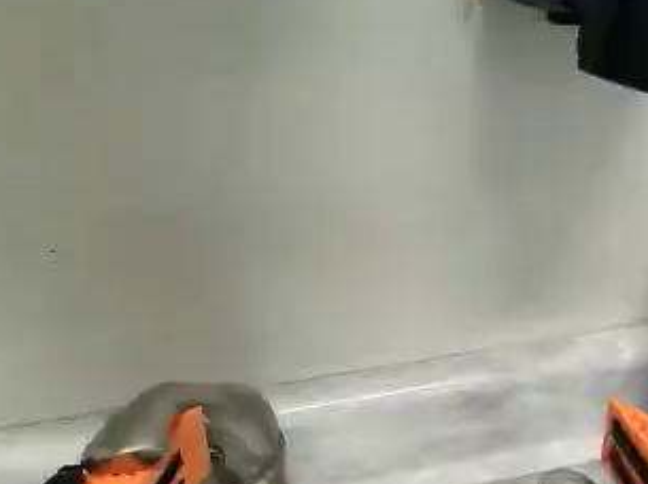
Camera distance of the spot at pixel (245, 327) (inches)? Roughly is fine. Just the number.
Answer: 13
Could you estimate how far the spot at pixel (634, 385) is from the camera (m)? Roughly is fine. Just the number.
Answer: 0.37
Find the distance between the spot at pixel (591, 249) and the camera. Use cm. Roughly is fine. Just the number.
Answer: 33
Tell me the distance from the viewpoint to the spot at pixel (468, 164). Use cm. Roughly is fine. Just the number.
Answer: 29
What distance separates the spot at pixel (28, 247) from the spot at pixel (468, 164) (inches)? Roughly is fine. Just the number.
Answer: 10
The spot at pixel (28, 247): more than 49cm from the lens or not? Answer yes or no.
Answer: No
